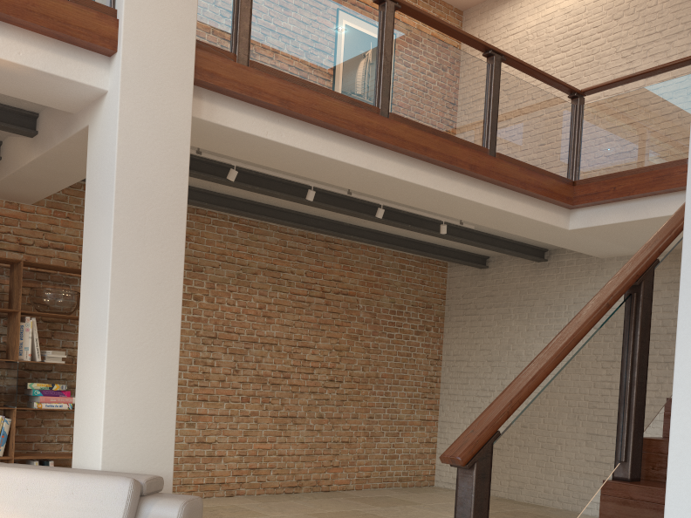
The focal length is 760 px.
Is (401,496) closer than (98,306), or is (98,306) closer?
(98,306)

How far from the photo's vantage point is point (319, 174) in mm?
6000

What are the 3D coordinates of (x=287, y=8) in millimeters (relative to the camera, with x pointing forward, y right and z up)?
(5428, -381, 1616)

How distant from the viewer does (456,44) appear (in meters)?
10.9

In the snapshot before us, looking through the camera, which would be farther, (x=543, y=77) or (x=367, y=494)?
(x=367, y=494)

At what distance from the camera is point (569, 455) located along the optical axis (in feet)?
9.76

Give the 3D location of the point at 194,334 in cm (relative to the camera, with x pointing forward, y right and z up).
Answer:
(793, -157, -78)

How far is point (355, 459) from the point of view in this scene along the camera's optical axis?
29.9ft

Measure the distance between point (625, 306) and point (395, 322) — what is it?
6.49 meters

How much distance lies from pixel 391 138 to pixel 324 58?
72 cm

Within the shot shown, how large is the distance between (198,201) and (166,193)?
2.78 meters

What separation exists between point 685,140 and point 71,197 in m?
5.40

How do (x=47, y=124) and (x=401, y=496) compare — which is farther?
(x=401, y=496)

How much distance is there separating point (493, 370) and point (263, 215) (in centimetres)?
365

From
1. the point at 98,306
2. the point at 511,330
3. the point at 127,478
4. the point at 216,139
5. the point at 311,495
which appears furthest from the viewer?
the point at 511,330

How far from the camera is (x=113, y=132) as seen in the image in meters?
4.46

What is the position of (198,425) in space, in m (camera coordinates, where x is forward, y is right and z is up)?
(7.83, -1.55, -1.74)

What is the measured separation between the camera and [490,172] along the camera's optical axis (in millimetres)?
6496

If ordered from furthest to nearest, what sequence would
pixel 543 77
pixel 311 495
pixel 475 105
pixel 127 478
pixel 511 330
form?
pixel 511 330 > pixel 311 495 > pixel 543 77 > pixel 475 105 > pixel 127 478

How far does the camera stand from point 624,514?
122 inches

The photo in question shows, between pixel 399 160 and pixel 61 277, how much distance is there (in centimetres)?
337

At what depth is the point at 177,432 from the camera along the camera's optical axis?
25.2 ft

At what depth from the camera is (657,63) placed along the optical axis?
28.0 ft
